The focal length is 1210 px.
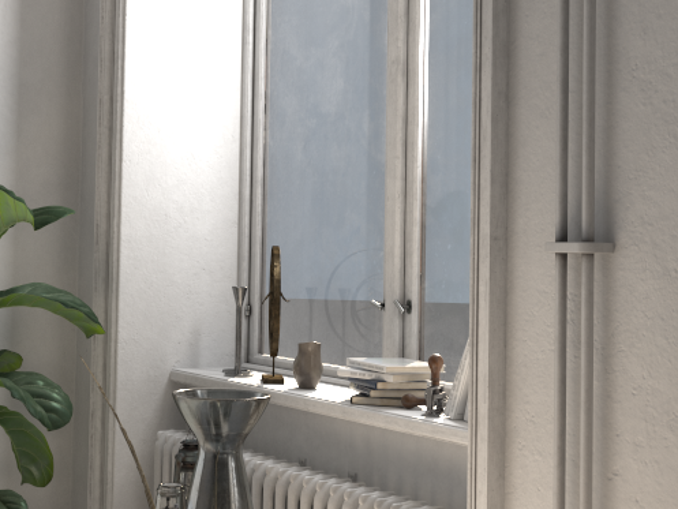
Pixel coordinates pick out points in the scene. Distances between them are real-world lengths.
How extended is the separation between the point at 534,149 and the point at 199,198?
78.2 inches

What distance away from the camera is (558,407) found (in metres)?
2.29

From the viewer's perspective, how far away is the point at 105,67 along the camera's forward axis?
4.08 meters

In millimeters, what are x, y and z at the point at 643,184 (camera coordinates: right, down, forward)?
(526, -123, 2182)

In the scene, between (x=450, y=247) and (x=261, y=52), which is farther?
(x=261, y=52)

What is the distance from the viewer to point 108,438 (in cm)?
403

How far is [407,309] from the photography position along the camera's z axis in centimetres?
352

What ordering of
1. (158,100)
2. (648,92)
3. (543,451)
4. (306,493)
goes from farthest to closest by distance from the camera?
(158,100)
(306,493)
(543,451)
(648,92)

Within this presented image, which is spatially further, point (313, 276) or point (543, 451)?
point (313, 276)

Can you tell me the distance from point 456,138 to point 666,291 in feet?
4.36

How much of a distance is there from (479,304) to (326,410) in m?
0.94

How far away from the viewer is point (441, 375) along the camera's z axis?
3.43 m

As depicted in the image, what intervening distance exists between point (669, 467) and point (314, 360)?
1590 millimetres

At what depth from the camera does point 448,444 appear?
3.03m

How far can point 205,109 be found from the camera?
4.21 meters

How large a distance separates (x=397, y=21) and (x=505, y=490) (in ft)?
5.19

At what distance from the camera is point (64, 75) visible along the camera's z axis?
4289 mm

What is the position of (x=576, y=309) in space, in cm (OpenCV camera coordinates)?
(43, 10, 231)

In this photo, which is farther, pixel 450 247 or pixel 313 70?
pixel 313 70

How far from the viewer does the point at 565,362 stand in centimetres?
229

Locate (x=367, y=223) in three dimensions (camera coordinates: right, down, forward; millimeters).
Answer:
(85, -97, 3727)

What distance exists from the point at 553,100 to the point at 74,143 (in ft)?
7.82

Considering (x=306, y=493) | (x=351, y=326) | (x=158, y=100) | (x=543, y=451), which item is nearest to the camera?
(x=543, y=451)
